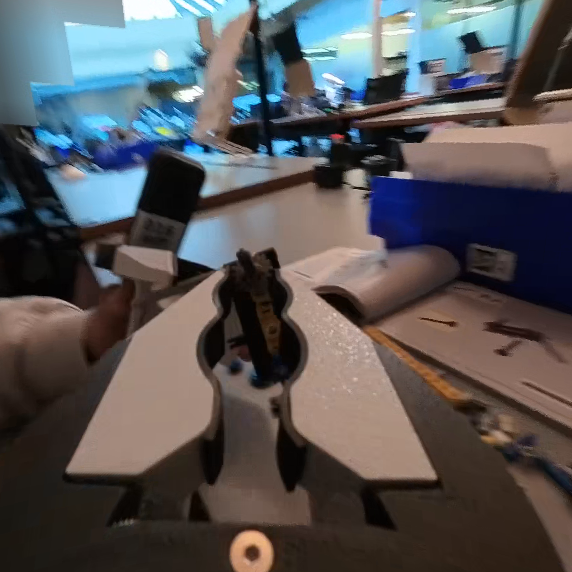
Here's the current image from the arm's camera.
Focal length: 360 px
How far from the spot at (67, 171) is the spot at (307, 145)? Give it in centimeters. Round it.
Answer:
~248 cm
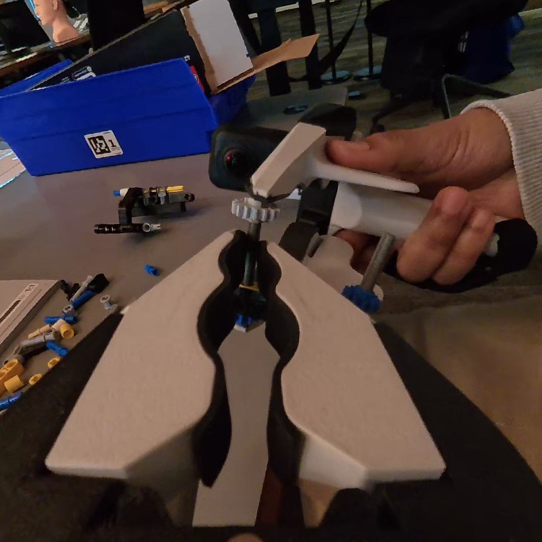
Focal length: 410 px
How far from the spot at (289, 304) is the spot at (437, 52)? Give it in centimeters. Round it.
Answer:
~219 cm
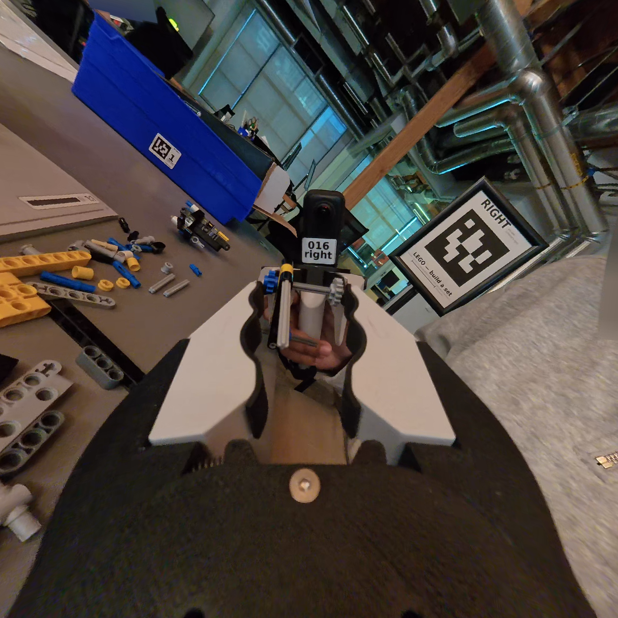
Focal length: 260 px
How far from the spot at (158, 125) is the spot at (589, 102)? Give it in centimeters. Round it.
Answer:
~343 cm
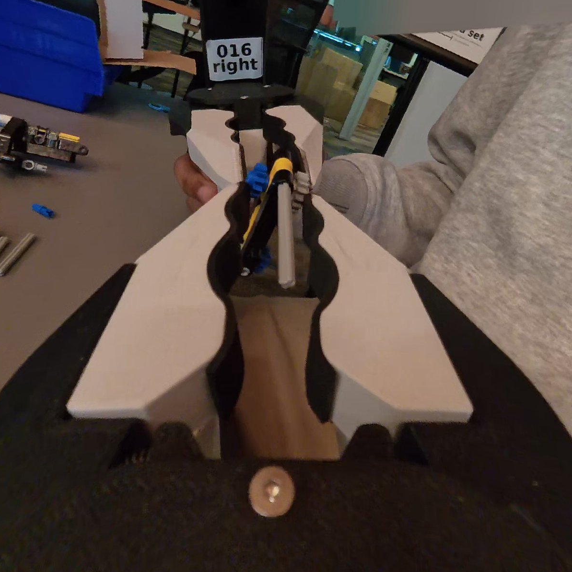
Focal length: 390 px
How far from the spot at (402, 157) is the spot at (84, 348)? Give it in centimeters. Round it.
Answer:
~180 cm
